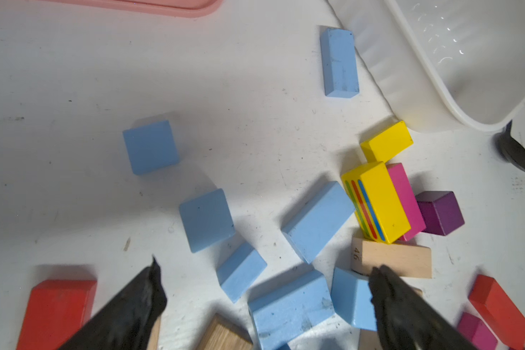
Looking at this picture, how long is the light blue block at [328, 210]? (Unit: inches) Answer: Maybe 2.4 in.
what's the real distance the white ribbed plastic tub at [435, 15] to the red block at [60, 302]
(Unit: inches) Answer: Straight line: 17.2 in.
closer one? the light blue block at [328, 210] / the red block at [60, 302] Answer: The closer one is the red block.
